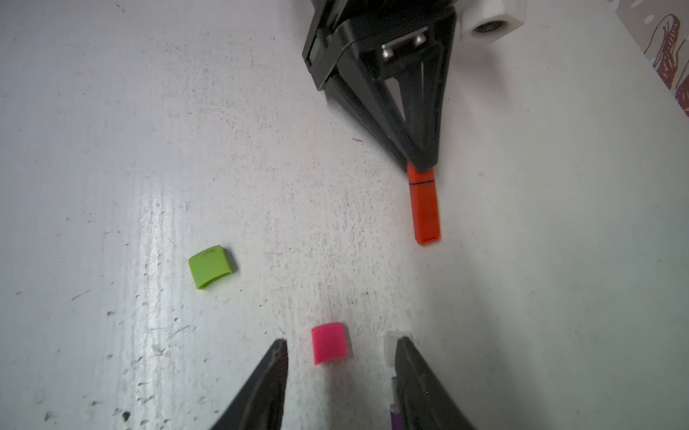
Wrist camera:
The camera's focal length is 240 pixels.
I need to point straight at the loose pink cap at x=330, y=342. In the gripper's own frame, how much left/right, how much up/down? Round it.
Left 1 centimeter, then down 3 centimeters.

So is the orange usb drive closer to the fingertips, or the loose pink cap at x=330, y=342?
The loose pink cap.

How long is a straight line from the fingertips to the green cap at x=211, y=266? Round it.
Approx. 9 centimeters.

